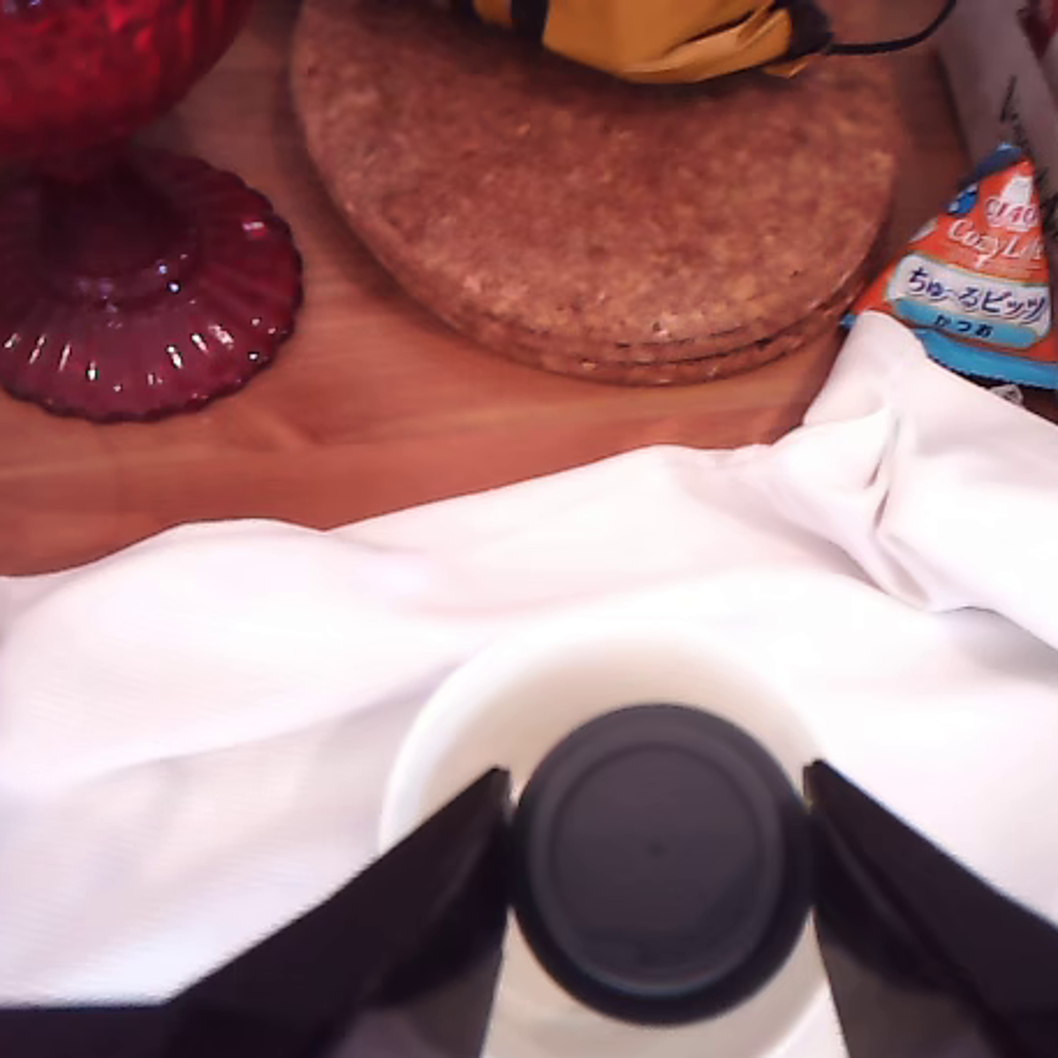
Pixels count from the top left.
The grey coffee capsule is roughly 3.1 cm across.
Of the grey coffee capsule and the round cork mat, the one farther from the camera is the round cork mat.
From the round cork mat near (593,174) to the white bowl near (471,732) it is 19.0 cm.
